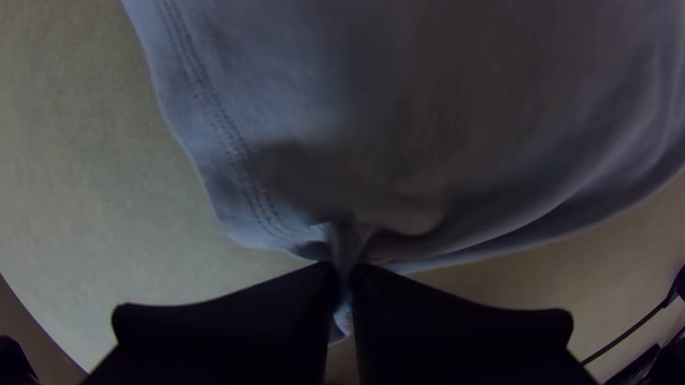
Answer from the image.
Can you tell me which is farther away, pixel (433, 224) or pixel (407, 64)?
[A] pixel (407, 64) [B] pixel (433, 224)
B
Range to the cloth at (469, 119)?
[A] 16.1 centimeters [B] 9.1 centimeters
B
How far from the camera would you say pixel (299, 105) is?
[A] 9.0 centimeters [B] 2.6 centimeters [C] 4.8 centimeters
A
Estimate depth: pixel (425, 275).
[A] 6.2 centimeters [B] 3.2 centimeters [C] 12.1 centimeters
C
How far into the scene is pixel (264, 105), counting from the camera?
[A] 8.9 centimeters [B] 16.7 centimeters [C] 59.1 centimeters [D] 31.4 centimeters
A
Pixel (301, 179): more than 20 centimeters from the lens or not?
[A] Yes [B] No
B
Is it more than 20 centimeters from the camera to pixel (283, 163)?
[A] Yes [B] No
B
